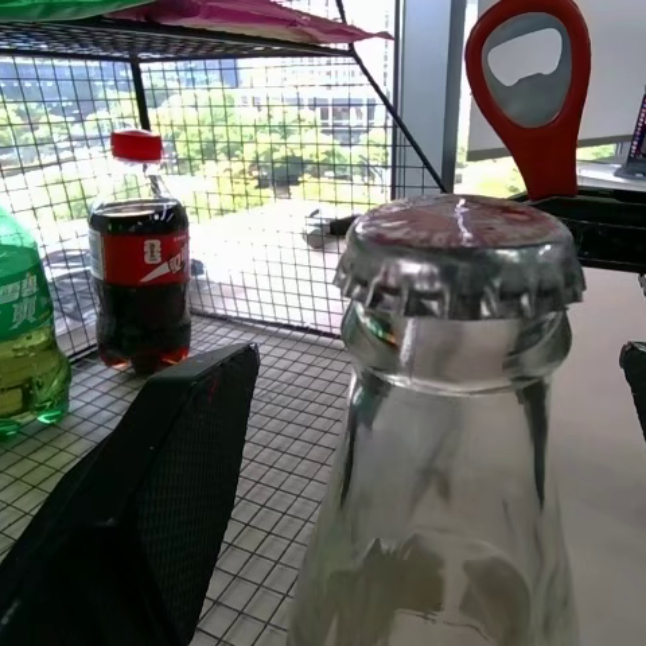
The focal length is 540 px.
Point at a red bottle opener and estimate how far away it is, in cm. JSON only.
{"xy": [536, 115], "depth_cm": 17.1}
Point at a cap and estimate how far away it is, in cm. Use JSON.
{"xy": [129, 144], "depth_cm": 31.9}
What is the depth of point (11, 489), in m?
0.260
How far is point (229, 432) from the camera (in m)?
0.082
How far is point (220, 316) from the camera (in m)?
0.450
